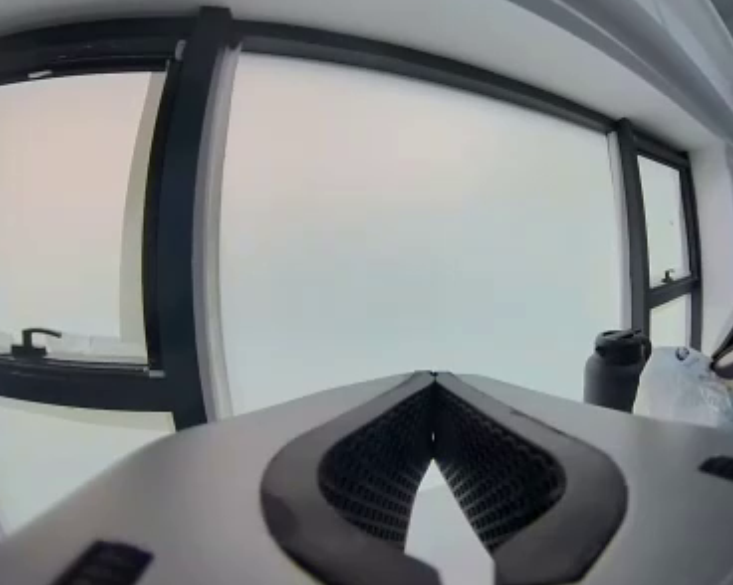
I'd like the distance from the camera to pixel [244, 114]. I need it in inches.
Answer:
26 inches
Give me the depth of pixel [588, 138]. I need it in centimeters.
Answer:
94 centimeters
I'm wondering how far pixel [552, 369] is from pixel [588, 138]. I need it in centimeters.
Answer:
98 centimeters
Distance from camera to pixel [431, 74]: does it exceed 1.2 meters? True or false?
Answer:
false
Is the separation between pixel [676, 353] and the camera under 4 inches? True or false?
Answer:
false
